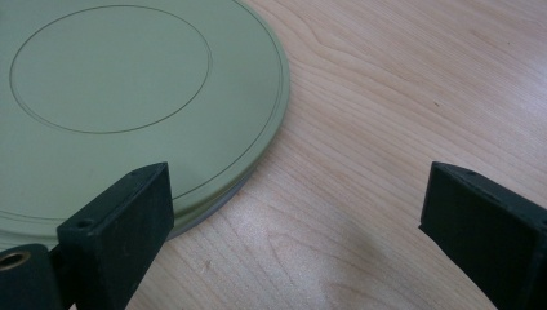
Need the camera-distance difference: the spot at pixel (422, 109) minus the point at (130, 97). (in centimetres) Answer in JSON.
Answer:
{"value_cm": 5.7}
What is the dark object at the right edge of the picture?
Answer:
It is one of the black fingers of the gripper.
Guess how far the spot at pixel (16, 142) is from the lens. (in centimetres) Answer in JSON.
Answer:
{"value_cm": 10.6}
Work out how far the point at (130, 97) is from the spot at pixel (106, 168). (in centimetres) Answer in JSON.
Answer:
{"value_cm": 2.8}
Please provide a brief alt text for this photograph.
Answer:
Round green object on a wooden surface
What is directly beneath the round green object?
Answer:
A light wood-grain surface
